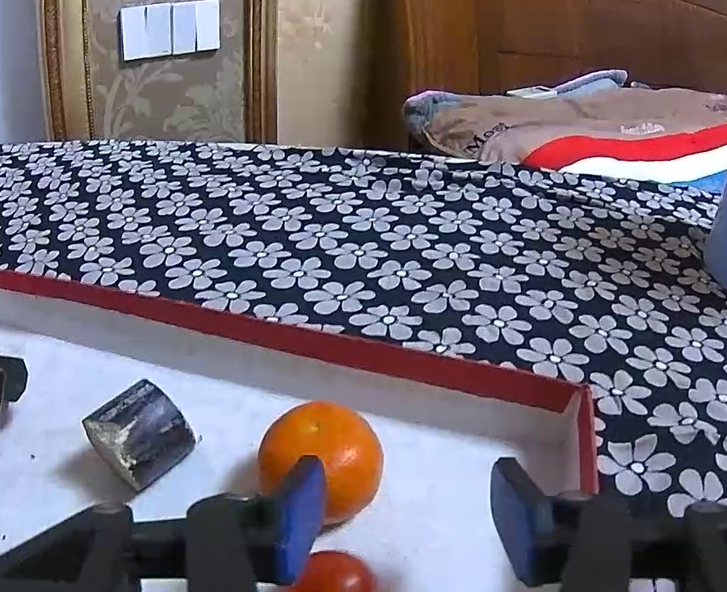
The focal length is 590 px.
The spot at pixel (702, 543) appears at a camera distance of 6.9 cm.
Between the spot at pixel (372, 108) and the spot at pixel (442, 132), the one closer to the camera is the spot at pixel (442, 132).
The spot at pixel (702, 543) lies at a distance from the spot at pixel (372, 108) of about 122.7 cm.
